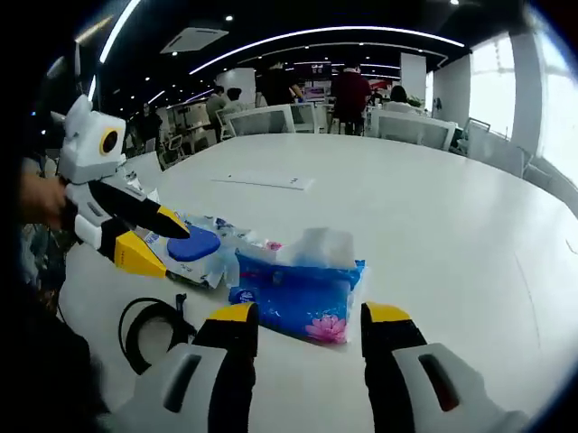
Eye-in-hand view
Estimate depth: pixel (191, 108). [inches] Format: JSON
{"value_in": 152.4}
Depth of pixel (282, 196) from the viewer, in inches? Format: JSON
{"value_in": 15.7}
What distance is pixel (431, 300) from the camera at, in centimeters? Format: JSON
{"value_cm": 17.8}
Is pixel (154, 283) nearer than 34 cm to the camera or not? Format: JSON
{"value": true}
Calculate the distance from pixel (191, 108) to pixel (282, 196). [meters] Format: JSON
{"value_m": 5.482}
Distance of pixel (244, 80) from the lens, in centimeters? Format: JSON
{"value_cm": 429.2}
